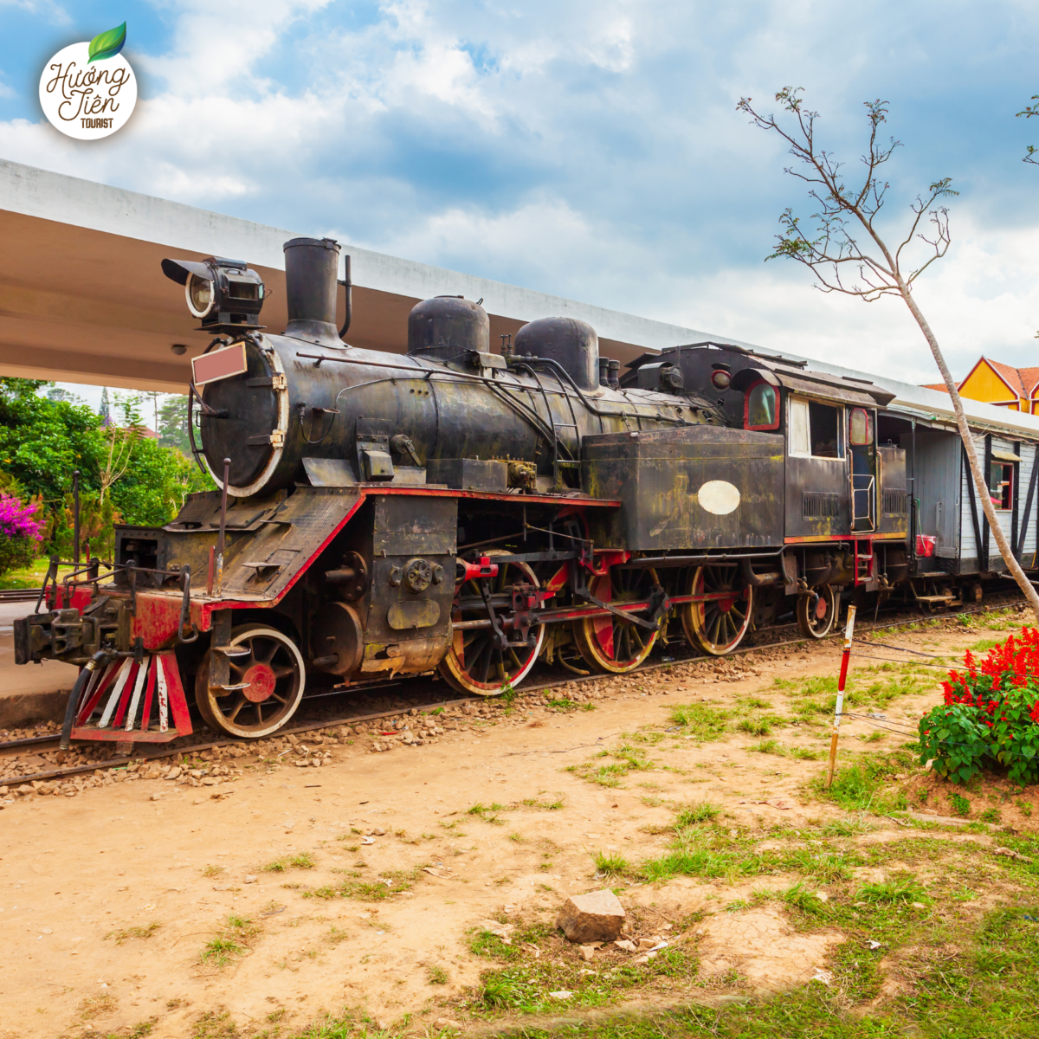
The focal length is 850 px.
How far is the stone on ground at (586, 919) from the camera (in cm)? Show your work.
Opposite edges: (557, 919), (625, 918)
Real size ≈ 25.0 cm
Apparent size = √((625 − 557)² + (919 − 918)²) = 68 px
Depth = focal length × real size / apparent size = 850 × 25.0 / 68 = 312.5 cm
